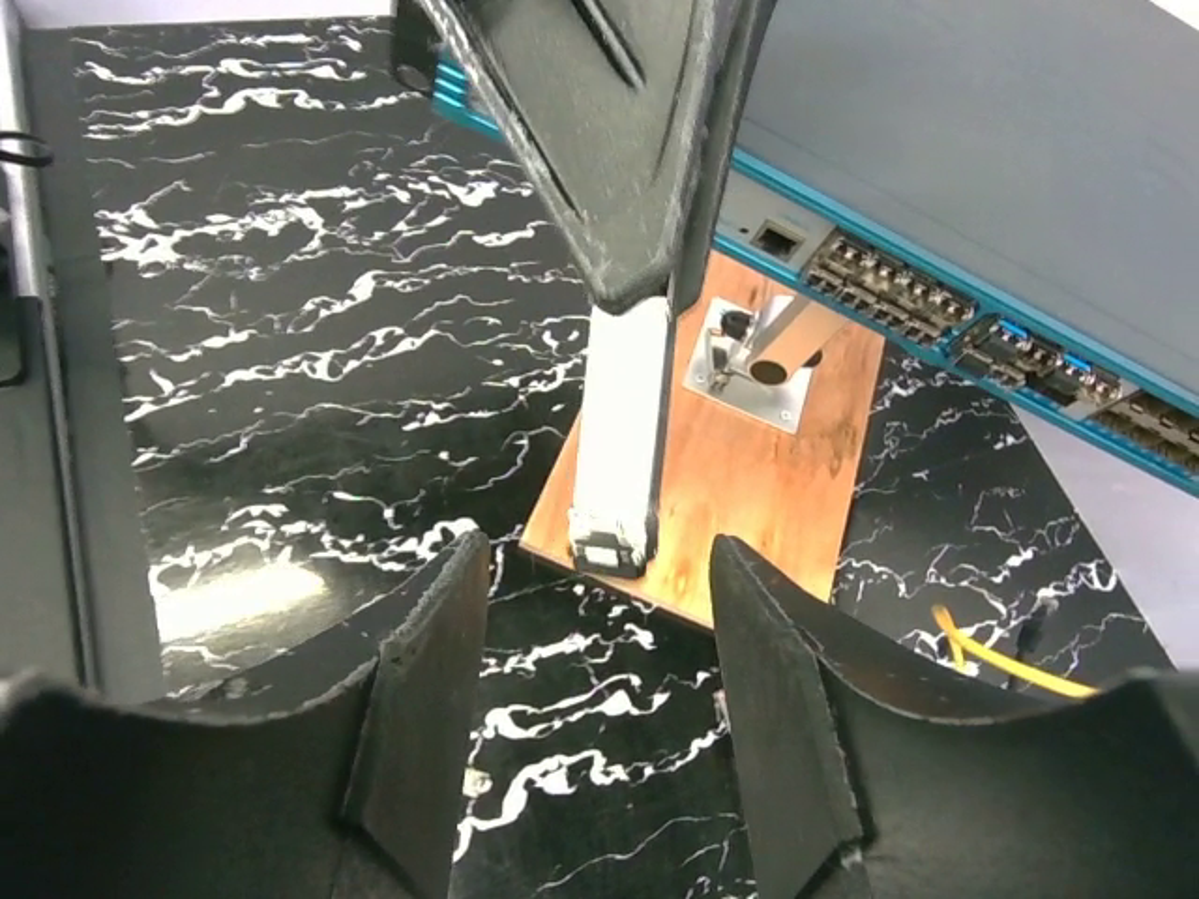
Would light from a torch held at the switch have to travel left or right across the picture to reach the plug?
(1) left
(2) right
(1) left
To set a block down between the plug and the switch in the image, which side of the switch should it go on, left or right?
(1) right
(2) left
(2) left
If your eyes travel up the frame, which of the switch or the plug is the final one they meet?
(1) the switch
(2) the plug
(1) the switch
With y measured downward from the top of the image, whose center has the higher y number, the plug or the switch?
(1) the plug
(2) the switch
(1) the plug
